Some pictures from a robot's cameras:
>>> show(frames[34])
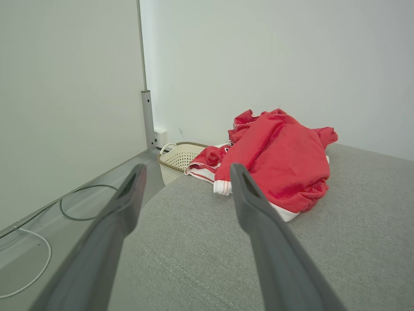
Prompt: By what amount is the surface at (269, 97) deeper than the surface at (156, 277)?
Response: ~47.6 centimetres

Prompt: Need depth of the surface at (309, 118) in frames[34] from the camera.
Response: ~66.7 centimetres

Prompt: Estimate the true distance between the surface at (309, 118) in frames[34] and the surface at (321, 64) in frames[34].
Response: ~15.3 centimetres

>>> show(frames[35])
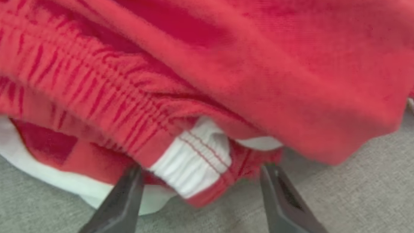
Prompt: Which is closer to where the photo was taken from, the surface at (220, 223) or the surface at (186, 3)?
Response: the surface at (186, 3)

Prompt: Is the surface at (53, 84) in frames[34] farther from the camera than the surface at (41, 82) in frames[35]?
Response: yes

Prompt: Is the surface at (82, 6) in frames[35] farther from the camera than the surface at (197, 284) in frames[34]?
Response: no

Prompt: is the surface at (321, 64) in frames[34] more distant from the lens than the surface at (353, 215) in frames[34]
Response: yes

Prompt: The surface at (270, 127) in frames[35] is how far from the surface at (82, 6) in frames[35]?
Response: ~6.2 centimetres

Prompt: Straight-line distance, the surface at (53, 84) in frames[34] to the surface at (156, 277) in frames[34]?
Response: ~62.9 centimetres

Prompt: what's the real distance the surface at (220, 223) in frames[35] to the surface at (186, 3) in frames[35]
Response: ~7.8 centimetres

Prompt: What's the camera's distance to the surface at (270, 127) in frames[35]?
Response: ~8.7 centimetres

